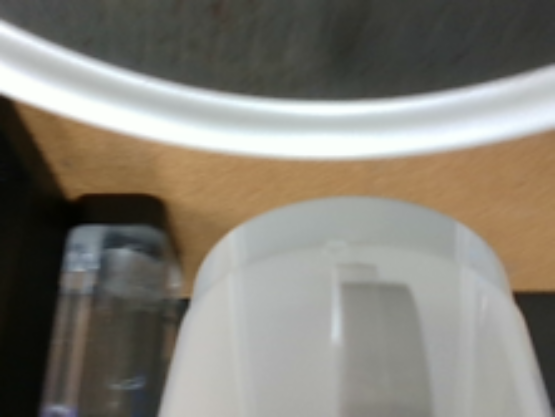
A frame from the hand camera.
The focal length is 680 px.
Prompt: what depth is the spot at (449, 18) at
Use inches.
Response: about 7.0in

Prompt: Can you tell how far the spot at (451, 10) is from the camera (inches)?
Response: about 7.0in

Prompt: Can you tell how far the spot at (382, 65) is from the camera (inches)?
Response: about 7.6in

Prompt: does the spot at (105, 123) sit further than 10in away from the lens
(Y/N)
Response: N

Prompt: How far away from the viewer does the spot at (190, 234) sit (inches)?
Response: about 25.0in

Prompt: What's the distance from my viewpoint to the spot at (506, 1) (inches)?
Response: about 6.8in

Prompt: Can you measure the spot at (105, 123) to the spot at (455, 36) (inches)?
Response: about 4.0in

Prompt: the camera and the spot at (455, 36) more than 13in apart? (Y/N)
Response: N

